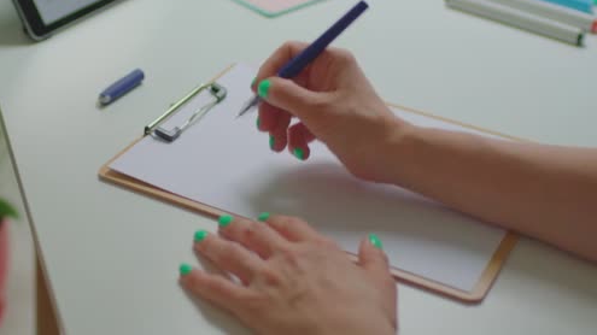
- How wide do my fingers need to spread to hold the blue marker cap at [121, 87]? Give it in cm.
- Roughly 1.2 cm.
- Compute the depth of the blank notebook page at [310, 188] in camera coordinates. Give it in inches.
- That's 32.3 in.
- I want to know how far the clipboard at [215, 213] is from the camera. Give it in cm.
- 79.2 cm.
